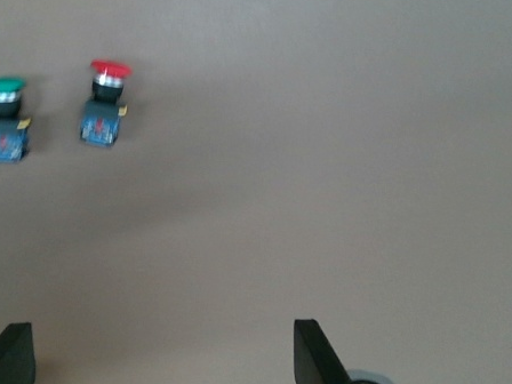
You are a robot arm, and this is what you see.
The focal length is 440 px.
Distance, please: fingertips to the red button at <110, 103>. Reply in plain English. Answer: Distance from the fingertips to the red button at <110, 103>: 12.0 inches.
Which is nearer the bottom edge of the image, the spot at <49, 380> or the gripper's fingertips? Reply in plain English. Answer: The spot at <49, 380> is closer to the bottom edge than the gripper's fingertips.
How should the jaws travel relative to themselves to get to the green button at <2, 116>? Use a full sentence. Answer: In the end effector's own frame, reaching the green button at <2, 116> takes a move of 6.8 inches left, 3.1 inches up and 10.9 inches forward.
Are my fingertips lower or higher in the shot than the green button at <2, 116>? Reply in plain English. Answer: The fingertips are lower in the shot.
